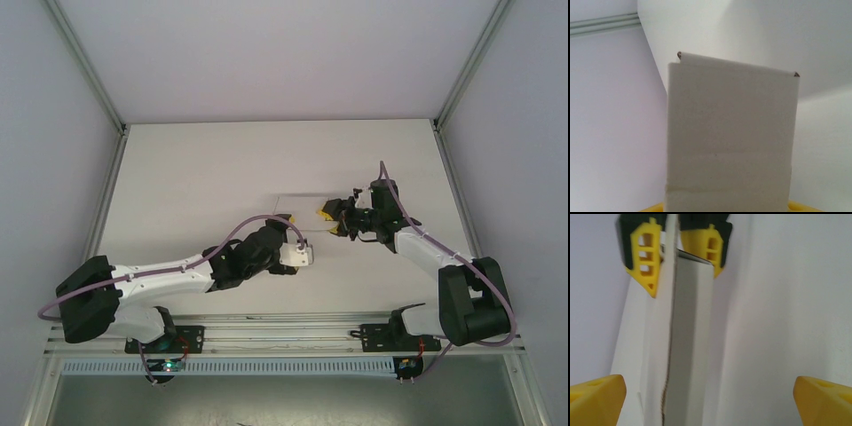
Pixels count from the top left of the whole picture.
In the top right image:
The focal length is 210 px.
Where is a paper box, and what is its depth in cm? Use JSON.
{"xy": [730, 150], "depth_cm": 6.4}
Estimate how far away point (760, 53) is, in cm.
21.6
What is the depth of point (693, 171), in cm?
6.3
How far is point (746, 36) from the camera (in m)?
0.225
